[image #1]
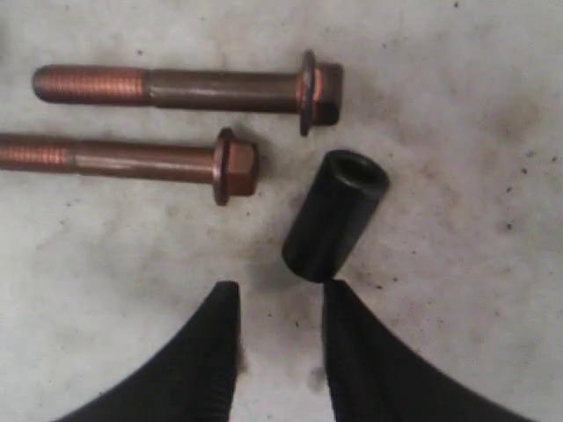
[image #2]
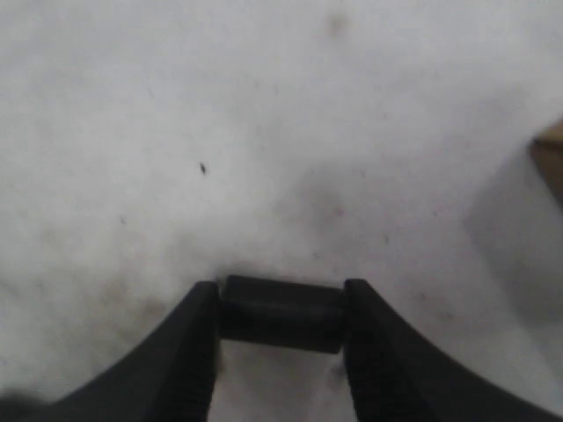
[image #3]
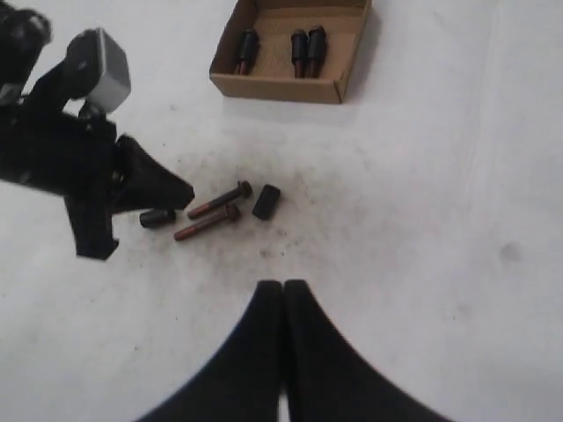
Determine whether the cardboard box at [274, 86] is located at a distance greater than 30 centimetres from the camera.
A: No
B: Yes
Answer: B: Yes
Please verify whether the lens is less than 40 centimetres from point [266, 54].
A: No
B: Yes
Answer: A: No
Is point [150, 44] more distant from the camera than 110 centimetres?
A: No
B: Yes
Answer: A: No
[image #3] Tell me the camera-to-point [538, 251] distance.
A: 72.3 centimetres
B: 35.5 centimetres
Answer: B: 35.5 centimetres
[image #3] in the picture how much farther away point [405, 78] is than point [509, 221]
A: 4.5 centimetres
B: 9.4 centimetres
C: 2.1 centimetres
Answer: B: 9.4 centimetres
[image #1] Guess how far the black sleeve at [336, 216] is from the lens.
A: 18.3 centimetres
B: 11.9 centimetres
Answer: B: 11.9 centimetres
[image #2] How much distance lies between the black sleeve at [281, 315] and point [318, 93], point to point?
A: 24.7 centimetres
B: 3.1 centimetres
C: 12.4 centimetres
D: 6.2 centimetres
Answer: D: 6.2 centimetres
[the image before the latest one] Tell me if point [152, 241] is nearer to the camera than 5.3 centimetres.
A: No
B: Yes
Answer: A: No
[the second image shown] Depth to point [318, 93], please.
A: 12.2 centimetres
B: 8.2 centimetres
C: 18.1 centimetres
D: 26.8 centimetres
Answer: A: 12.2 centimetres
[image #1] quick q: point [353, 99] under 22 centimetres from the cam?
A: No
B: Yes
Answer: B: Yes
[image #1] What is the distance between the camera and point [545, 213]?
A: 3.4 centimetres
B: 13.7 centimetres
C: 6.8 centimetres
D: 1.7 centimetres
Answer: B: 13.7 centimetres
